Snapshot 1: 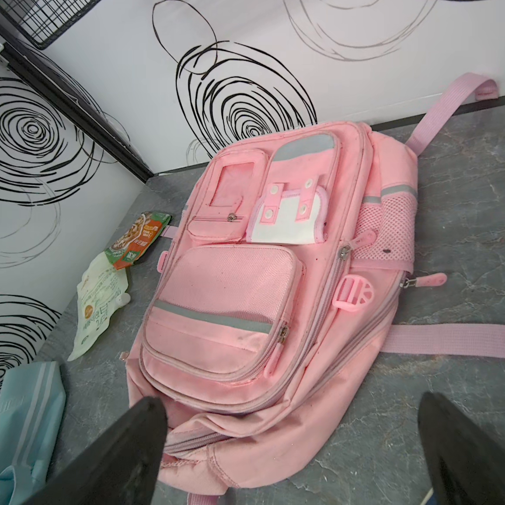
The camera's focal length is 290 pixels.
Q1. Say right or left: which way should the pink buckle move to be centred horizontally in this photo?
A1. left

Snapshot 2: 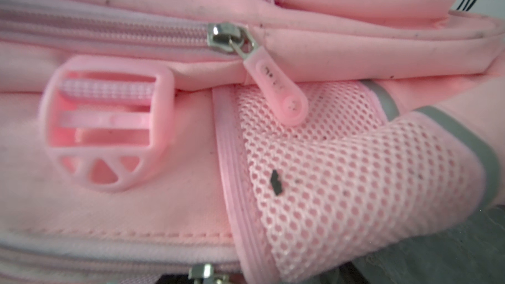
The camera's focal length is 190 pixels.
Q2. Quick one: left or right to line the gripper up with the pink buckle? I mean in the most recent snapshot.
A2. left

